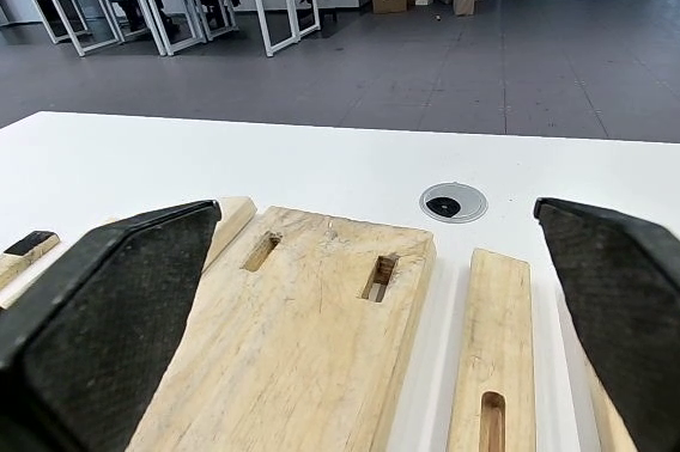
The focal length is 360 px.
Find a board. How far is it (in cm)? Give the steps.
Pixel: (493, 404)
Edge pixels: (461, 350), (532, 350)
Size in pixels = 532 - 461 = 71 px
Physical size: about 3.6 cm
Distance from the camera = focal length * physical size / size in pixels = 360 * 3.6 / 71 = 18.3 cm
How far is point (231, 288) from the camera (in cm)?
22.9
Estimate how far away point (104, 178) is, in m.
0.408
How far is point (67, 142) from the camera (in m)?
0.496
